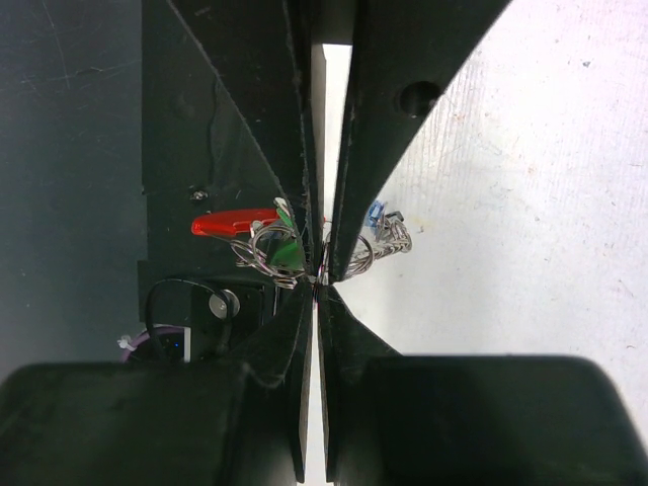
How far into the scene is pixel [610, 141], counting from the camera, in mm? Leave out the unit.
334
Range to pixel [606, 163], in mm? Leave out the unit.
338
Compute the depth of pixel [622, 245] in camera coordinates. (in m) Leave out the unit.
0.350
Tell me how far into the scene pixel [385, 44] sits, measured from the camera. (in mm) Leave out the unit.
67
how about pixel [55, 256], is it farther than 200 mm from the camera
Yes
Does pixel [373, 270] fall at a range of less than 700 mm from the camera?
Yes
